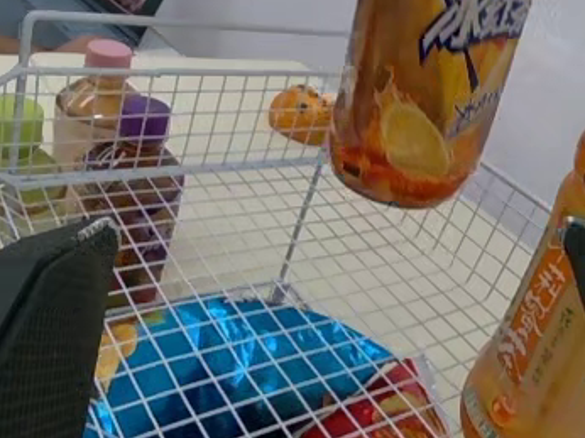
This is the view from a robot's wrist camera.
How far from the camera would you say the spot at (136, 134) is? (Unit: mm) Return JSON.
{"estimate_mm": 375}
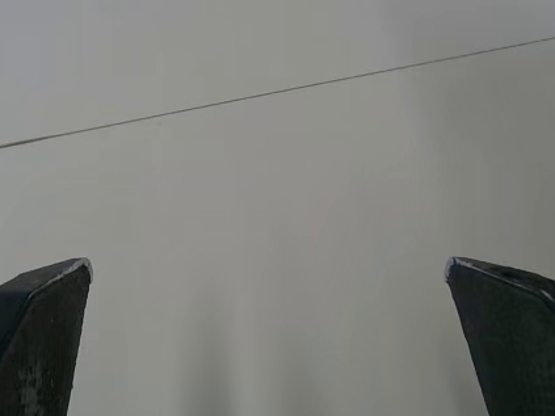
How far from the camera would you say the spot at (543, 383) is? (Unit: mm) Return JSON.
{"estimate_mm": 75}
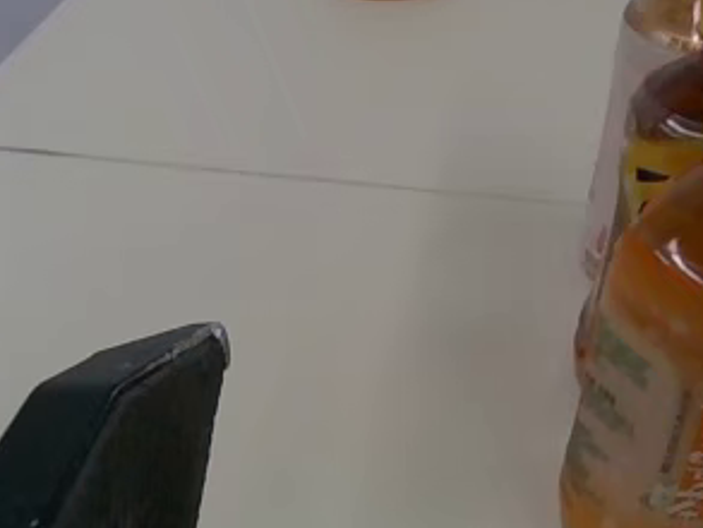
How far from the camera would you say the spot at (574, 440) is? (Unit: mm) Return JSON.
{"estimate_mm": 265}
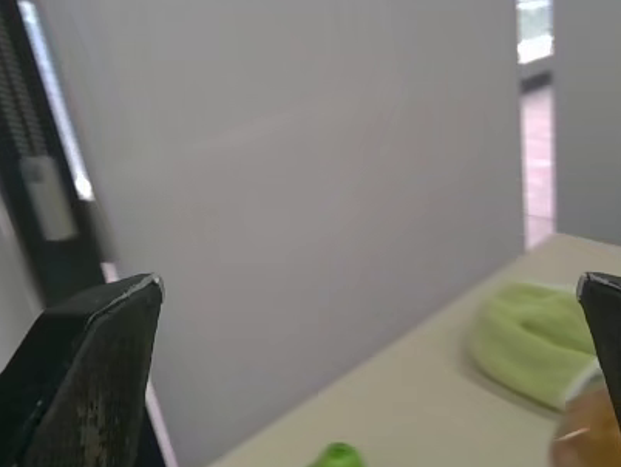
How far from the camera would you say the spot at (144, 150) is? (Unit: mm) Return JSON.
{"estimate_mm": 625}
